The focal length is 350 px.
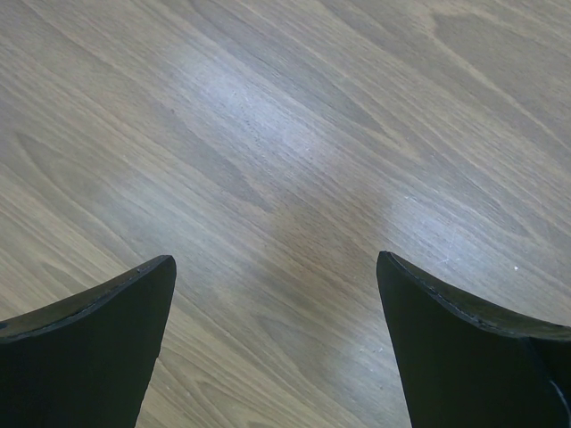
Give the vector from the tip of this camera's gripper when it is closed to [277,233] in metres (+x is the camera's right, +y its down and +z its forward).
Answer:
(-0.001, -0.009, 0.079)

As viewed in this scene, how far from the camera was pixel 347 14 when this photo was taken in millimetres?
211

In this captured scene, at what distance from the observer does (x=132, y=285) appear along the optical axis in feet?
0.355

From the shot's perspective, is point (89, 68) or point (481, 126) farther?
point (89, 68)

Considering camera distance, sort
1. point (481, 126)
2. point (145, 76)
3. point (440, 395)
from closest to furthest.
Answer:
point (440, 395)
point (481, 126)
point (145, 76)

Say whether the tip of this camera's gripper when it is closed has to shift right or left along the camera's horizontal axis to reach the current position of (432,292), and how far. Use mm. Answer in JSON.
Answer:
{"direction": "right", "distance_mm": 46}

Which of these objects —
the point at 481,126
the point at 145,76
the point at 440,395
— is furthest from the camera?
the point at 145,76

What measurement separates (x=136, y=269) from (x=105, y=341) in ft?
0.106

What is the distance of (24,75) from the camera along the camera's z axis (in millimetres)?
246

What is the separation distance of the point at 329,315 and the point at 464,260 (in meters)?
0.089

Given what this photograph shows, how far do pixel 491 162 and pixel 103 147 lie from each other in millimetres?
250

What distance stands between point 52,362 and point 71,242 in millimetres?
208

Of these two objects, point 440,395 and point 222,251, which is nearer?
point 440,395

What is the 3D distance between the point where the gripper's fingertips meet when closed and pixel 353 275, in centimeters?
9.0

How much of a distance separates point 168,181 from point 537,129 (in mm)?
228

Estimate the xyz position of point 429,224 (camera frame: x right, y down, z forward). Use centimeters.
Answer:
(8.7, 0.5, 21.4)

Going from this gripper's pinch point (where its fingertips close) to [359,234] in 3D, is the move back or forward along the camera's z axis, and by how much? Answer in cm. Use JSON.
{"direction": "forward", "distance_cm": 7.2}

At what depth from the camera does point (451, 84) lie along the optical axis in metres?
0.206

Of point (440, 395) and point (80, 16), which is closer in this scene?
point (440, 395)

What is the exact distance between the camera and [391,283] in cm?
13.1

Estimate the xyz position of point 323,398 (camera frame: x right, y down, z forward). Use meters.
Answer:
(0.024, 0.121, 0.233)

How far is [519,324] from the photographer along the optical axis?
2.94 inches

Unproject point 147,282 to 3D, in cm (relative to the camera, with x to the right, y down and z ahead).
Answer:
(-4.8, 2.2, 12.0)

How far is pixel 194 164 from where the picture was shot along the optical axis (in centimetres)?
23.3

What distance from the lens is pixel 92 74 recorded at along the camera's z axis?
0.239 metres

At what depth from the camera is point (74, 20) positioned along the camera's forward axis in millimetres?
237

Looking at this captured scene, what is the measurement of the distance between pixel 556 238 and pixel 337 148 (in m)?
0.138
